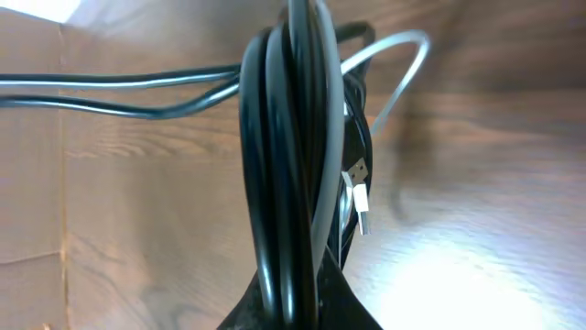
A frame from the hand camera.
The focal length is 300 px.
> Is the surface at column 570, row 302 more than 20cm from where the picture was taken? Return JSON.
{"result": false}
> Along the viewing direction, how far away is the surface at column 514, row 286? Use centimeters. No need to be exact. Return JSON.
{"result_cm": 15}
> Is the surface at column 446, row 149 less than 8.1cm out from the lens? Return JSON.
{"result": false}
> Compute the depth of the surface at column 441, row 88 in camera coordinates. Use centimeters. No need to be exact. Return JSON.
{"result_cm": 17}
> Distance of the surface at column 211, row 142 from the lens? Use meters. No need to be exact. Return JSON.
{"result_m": 0.32}
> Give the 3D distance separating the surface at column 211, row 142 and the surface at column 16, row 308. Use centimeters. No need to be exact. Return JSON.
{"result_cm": 81}
